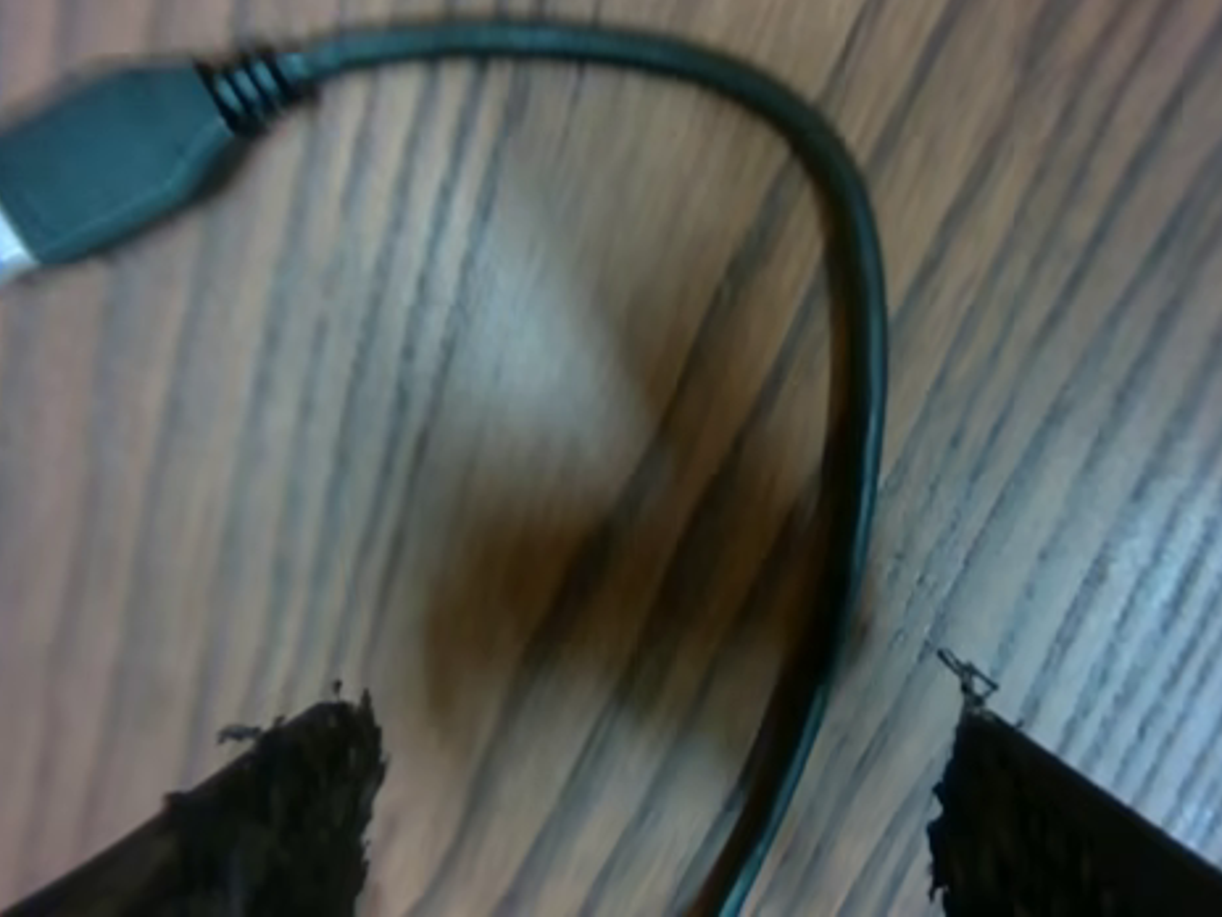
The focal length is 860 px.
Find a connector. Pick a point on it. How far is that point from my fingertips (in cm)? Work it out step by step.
Where the fingertips would meet: at (667, 753), depth: about 9.5 cm
Connector: at (88, 167), depth: about 9.8 cm
Forward = object depth - fingertip depth = 9.8 - 9.5 = 0.3 cm
Right of the fingertips: about -6.7 cm
Down from the fingertips: about -6.6 cm
Total distance = sqrt(forward^2 + right^2 + down^2) = sqrt(0.3^2 + (-6.7)^2 + (-6.6)^2) = 9.4 cm
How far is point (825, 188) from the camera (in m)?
0.099
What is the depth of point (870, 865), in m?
0.119
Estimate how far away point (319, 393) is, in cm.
10.9
